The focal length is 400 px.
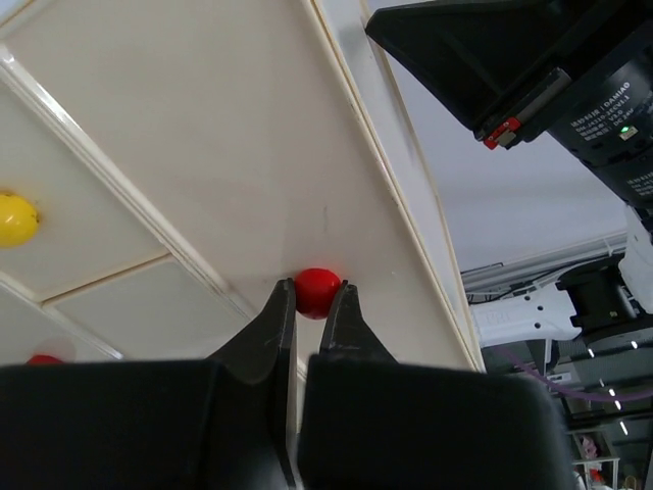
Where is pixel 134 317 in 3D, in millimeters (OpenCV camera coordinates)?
(-84, 30, 173)

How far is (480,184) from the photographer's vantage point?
694mm

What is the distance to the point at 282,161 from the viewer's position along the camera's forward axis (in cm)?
11.8

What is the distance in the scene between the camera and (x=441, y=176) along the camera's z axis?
69.2 centimetres

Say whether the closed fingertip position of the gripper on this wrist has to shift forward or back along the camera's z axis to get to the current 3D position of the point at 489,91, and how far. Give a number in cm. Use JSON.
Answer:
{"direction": "forward", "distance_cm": 6.5}

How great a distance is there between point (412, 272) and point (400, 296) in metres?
0.014

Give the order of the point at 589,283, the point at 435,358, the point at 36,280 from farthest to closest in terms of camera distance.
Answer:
the point at 589,283 > the point at 435,358 > the point at 36,280

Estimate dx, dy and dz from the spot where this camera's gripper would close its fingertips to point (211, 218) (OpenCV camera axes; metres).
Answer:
(-0.032, -0.027, -0.016)

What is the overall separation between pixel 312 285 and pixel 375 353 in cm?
6.4

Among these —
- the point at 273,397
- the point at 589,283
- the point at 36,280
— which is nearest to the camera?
the point at 273,397

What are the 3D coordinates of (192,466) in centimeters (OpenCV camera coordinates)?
(-1.2, 2.0, 3.7)

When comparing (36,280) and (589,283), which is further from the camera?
(589,283)

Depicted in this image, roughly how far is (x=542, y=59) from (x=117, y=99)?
19.2 cm

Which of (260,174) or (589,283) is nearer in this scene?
(260,174)

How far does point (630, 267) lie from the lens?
41.6cm

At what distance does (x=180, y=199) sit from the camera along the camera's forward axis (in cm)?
12.9

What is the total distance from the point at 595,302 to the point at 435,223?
1.032 ft

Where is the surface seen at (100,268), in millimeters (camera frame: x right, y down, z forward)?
(-87, 8, 152)

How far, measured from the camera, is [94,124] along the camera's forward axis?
111 millimetres

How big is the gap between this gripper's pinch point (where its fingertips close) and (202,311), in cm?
5.0

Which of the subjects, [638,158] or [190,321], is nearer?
[190,321]

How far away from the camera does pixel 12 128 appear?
11.3 centimetres

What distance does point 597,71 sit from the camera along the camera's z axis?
18.6cm

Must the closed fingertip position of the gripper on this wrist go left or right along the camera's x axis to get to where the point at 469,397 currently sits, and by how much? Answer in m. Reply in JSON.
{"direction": "right", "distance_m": 0.018}

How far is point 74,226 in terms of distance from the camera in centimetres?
13.8

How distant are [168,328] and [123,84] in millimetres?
109
